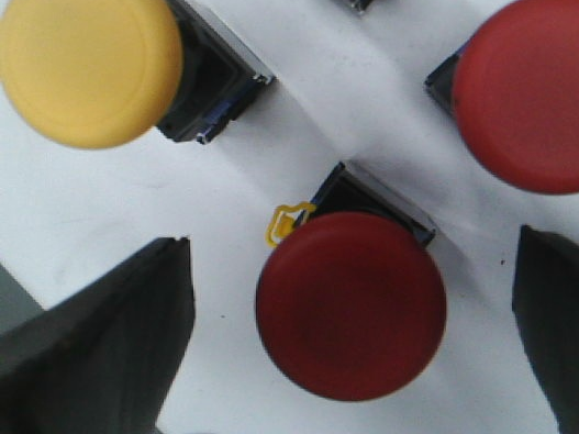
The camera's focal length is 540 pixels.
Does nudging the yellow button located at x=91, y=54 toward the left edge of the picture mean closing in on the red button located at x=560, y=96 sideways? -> No.
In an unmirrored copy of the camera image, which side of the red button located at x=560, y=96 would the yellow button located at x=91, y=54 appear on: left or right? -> Left.
